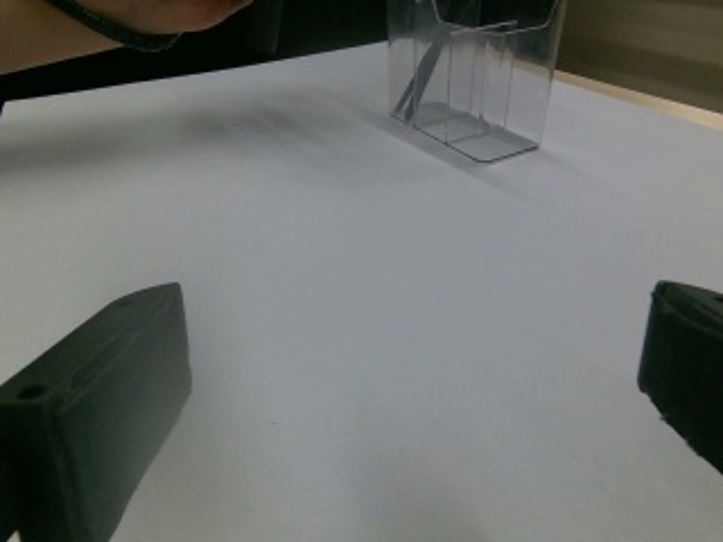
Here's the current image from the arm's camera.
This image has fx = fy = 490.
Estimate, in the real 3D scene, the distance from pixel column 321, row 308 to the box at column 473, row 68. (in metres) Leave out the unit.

0.192

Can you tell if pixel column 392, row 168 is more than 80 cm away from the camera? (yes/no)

no

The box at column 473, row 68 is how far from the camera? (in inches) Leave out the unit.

12.3

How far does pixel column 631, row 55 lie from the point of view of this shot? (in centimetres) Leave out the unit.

142.6

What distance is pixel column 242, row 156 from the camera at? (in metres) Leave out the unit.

0.371

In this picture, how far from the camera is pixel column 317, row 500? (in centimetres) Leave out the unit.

15.4

